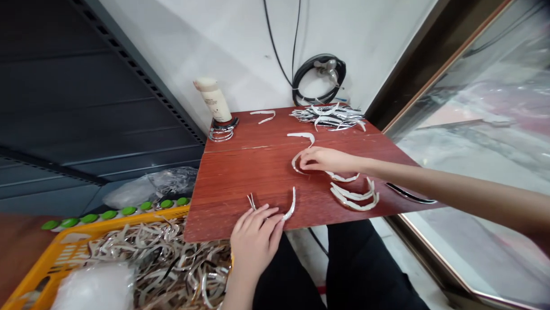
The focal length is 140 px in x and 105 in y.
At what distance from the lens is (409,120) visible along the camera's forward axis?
0.616 meters

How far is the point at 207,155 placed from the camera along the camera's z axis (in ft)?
1.402

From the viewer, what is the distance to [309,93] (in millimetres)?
589

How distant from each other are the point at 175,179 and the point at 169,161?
140mm

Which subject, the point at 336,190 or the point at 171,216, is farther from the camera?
the point at 171,216

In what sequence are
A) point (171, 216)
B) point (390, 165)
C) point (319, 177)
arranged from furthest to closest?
1. point (171, 216)
2. point (319, 177)
3. point (390, 165)

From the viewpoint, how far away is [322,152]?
1.000 feet

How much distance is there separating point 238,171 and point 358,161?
0.280 m

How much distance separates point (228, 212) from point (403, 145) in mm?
1427

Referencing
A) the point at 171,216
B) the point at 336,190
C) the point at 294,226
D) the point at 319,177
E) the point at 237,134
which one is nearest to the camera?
the point at 294,226

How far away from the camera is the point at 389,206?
1.002 feet

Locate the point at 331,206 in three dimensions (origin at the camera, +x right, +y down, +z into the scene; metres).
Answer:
(0.122, 0.148, 0.305)

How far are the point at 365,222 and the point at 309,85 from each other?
0.665 metres

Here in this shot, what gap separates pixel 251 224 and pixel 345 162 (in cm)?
23.3

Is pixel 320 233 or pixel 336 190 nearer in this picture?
pixel 336 190

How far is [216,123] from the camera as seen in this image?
0.542 m

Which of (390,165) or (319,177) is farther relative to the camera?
(319,177)

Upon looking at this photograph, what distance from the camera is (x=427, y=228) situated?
69.1cm

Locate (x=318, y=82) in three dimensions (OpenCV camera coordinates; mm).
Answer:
(171, -380, 557)

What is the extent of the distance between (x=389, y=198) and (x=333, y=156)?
18.7 centimetres

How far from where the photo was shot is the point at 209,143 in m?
0.466

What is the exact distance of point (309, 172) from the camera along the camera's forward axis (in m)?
0.367

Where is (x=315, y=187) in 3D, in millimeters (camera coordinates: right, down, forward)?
(96, 104, 337)
